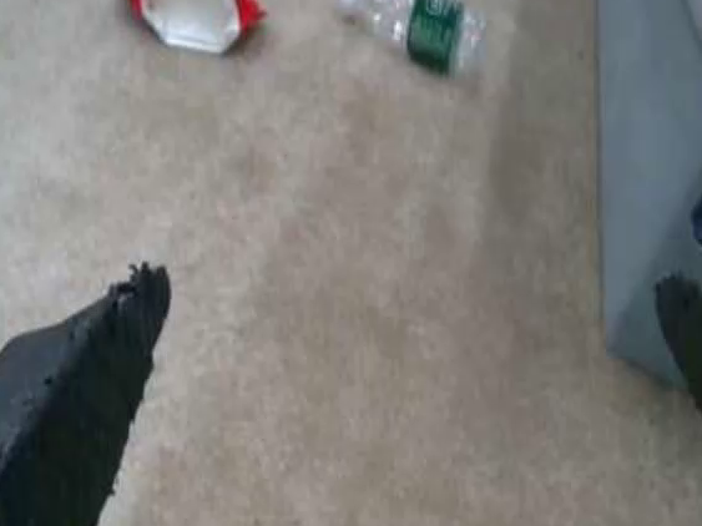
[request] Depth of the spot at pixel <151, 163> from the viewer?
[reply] Around 527 millimetres.
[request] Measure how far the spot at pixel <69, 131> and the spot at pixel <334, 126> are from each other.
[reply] Around 245 millimetres.
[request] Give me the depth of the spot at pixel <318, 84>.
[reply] Looks like 669 millimetres.
